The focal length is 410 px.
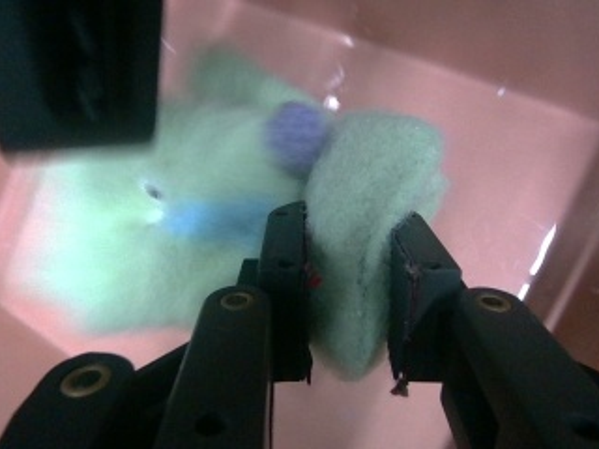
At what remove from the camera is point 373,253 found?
0.281ft

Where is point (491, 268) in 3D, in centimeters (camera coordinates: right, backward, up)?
(6.5, -13.7, -1.5)

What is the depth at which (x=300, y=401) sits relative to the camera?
0.151m

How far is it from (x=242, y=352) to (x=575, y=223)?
0.123 m

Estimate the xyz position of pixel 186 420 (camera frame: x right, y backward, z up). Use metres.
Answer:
(-0.013, -0.047, -0.023)

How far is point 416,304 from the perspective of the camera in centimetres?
7.4

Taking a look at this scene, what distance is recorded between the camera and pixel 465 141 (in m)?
0.142

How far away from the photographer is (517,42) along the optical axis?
0.385 feet

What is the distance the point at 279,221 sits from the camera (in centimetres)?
9.2

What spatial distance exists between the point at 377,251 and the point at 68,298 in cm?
15.5

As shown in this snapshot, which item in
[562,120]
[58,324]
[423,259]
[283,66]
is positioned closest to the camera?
[423,259]

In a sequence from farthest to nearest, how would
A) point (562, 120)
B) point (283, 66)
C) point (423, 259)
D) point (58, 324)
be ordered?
1. point (58, 324)
2. point (283, 66)
3. point (562, 120)
4. point (423, 259)

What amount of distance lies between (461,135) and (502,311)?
0.297ft

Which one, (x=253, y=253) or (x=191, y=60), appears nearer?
(x=253, y=253)

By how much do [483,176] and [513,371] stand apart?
98mm

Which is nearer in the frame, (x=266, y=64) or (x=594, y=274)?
(x=594, y=274)

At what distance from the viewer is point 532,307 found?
13.2cm

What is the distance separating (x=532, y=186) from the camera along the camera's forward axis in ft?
0.443

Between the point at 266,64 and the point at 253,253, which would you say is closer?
the point at 253,253

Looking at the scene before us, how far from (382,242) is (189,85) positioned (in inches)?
4.80

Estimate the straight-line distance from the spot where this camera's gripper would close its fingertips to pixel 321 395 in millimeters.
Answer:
66

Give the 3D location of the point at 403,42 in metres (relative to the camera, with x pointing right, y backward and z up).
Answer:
(0.037, -0.145, 0.066)

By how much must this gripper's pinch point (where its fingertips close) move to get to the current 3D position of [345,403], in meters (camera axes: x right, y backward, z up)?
(0.006, -0.033, -0.057)

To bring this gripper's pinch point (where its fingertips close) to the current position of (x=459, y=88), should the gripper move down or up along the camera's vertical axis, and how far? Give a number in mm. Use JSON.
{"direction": "up", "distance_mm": 56}

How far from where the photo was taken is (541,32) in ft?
0.357

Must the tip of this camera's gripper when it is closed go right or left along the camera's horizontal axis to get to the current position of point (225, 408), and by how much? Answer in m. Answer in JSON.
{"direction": "left", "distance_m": 0.020}
